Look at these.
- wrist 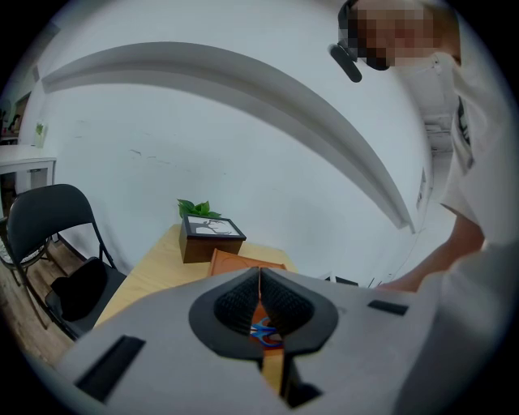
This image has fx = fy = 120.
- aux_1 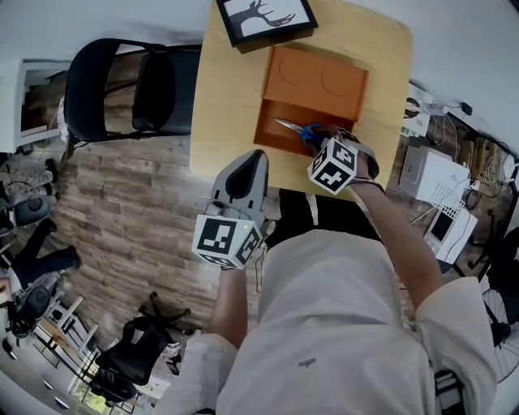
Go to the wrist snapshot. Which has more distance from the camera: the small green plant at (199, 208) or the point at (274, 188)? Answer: The point at (274, 188).
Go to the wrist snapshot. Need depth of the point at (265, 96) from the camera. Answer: 48.1 cm.
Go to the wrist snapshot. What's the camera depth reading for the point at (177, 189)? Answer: 51.0 cm.
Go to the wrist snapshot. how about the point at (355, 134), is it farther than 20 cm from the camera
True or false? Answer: True.
